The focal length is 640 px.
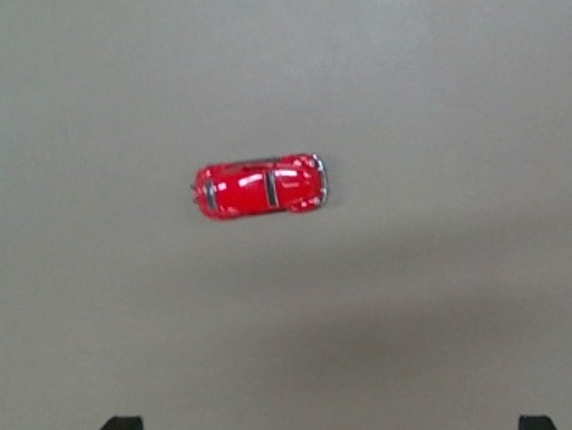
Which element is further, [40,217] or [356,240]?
[40,217]

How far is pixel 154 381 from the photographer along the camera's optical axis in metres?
0.59

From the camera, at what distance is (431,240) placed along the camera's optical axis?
0.53 metres

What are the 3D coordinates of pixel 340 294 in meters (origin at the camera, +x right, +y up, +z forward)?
(0.048, -0.068, 0.549)

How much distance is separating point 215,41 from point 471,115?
0.22 metres

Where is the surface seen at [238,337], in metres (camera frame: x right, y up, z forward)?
(-0.040, -0.107, 0.572)

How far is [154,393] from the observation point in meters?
0.59

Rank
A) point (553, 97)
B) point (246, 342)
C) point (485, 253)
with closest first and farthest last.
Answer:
point (553, 97) → point (485, 253) → point (246, 342)

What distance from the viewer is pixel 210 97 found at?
53.5 cm

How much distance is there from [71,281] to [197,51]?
0.23 meters

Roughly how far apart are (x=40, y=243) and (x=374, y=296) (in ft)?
0.96

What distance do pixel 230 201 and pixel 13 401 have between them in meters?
0.28

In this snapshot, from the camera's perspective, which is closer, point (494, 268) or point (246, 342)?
point (494, 268)

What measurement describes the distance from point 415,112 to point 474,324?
18.8 cm

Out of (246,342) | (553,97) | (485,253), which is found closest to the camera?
(553,97)

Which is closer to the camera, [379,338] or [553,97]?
[553,97]

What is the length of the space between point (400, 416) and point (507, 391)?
0.10 m

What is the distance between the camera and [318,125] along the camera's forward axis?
52.5 centimetres

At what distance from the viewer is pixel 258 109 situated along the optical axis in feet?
1.74

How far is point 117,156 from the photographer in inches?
22.00

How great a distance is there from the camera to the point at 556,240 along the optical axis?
51.0cm

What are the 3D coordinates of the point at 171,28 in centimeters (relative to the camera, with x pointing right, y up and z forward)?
(-9.2, 15.2, 52.9)

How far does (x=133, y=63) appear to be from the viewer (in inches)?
21.26
